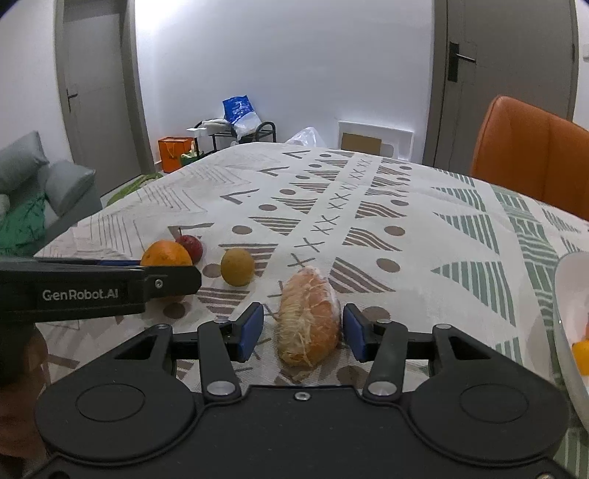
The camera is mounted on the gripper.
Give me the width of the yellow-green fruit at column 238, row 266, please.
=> 1.0in
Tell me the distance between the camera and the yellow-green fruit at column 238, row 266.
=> 7.3in
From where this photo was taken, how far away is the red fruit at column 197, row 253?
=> 8.2in
